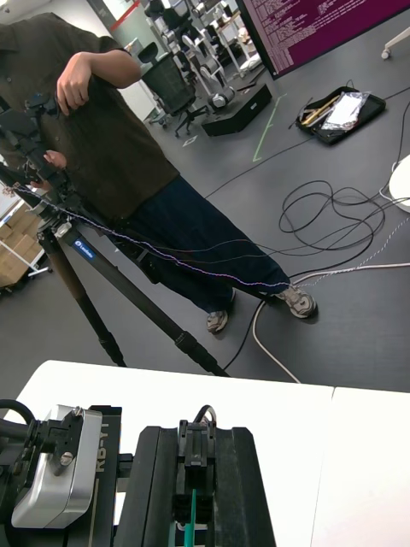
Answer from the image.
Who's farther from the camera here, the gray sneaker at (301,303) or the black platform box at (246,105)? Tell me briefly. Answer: The more distant is the black platform box.
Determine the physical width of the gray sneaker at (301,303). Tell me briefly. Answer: Somewhere near 10 centimetres.
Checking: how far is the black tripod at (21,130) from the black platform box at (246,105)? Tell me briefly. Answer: approx 307 centimetres
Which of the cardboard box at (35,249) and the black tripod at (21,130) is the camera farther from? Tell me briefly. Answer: Farther: the cardboard box
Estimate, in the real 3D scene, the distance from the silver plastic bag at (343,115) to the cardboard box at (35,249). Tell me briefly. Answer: They're about 380 centimetres apart.
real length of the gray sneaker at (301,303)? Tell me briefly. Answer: Looks like 16 centimetres.
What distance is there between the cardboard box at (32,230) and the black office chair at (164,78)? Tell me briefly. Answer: Just about 251 centimetres.
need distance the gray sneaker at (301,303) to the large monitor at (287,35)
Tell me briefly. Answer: 110 centimetres
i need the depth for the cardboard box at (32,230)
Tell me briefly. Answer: Estimated at 430 centimetres.
